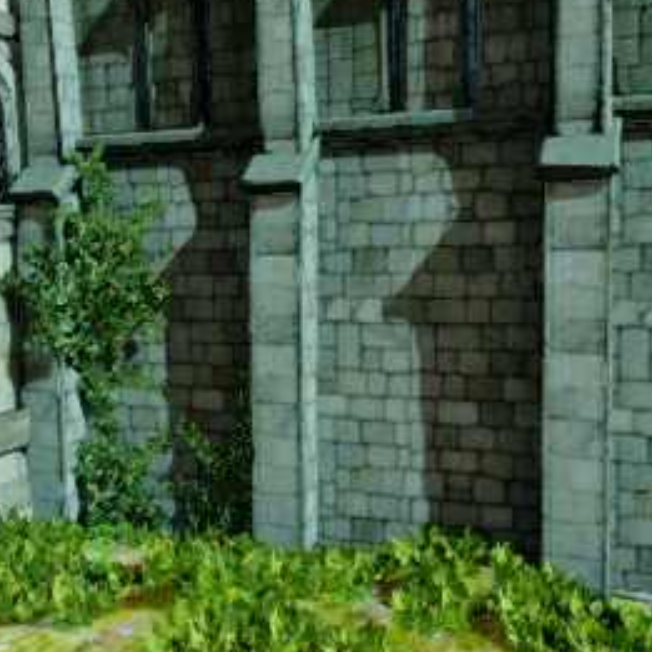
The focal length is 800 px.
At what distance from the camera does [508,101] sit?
9502 millimetres

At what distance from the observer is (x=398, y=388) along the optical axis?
1014 cm

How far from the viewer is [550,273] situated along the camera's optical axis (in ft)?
29.0

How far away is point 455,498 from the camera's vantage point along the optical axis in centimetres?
991

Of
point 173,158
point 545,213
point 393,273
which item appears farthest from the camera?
point 173,158

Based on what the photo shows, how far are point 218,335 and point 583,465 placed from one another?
513 cm

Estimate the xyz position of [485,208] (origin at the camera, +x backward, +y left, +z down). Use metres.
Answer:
(-9.63, -1.97, -1.44)

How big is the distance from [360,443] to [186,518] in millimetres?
2897

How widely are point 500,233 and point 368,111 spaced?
2.35m

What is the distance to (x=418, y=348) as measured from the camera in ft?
32.9

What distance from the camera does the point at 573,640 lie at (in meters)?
7.21

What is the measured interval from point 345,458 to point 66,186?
5.46 m

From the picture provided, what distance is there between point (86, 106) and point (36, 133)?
0.81m

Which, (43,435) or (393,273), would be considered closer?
(393,273)

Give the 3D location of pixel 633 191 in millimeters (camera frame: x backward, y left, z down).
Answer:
(-8981, -3550, -1555)

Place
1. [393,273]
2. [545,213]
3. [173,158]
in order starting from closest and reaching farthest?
[545,213] < [393,273] < [173,158]

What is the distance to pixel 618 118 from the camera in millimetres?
8865

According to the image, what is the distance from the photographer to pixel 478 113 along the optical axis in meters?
9.49

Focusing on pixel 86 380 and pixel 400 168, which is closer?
pixel 400 168

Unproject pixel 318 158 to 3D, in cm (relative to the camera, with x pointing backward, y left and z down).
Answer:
(-1047, 7, -219)

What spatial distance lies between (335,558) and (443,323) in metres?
3.10

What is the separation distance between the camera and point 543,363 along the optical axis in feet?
29.3

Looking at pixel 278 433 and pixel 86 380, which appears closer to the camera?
pixel 278 433
